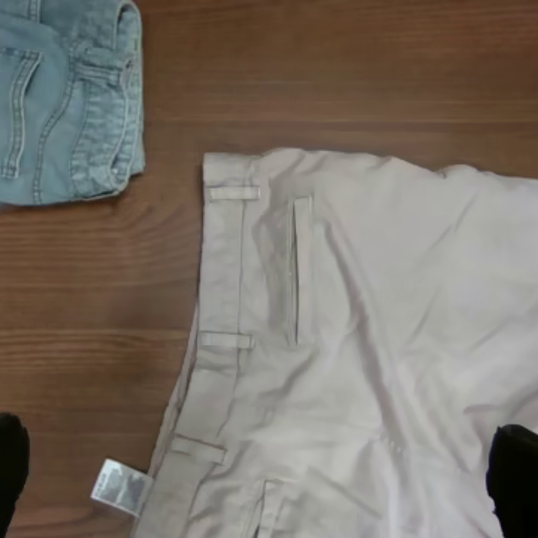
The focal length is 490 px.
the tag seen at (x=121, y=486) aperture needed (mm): 47
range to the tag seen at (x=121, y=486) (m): 0.447
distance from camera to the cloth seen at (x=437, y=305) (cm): 49.7
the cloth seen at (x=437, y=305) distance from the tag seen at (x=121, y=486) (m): 0.353
